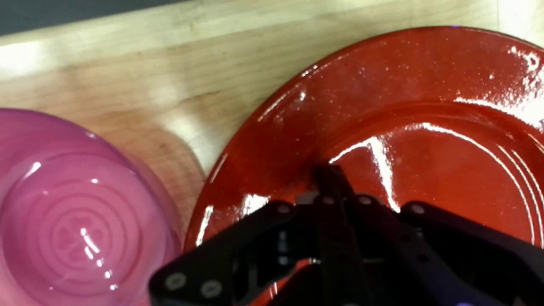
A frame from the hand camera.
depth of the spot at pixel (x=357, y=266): 8.3 cm
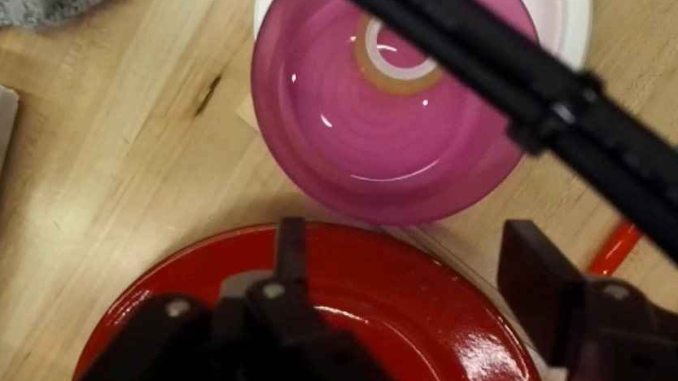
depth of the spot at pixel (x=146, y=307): 11.3 cm
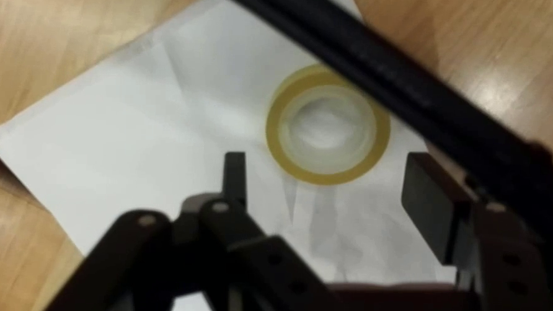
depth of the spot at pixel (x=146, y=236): 10.7 cm
